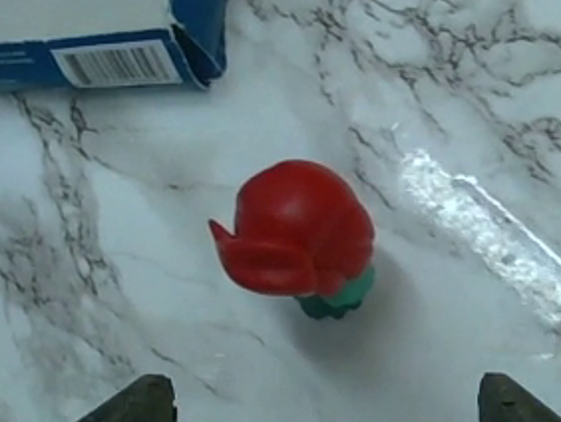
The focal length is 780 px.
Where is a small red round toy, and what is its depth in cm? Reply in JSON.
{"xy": [299, 243], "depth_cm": 17.8}
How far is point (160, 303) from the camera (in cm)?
23.9
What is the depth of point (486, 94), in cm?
22.3
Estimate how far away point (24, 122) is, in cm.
27.3
